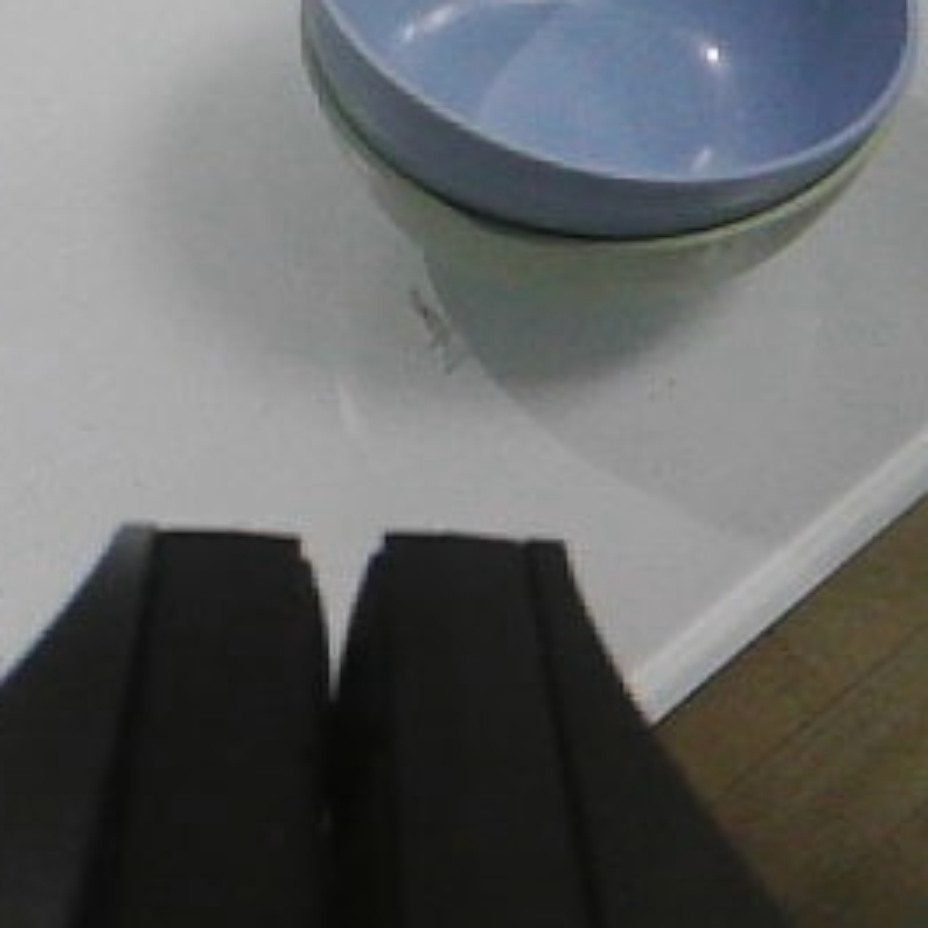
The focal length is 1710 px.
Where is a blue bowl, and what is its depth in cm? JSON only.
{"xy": [600, 12], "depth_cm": 42.9}
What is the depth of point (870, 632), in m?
1.174
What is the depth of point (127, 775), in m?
0.086
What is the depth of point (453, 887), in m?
0.078
